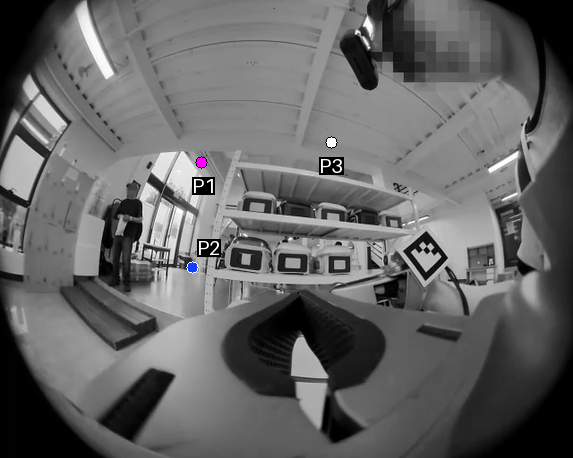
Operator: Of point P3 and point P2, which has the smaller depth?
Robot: Point P3.
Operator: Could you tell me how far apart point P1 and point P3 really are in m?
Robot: Approx. 4.37 meters.
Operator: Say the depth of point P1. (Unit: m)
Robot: Approx. 3.91 meters.
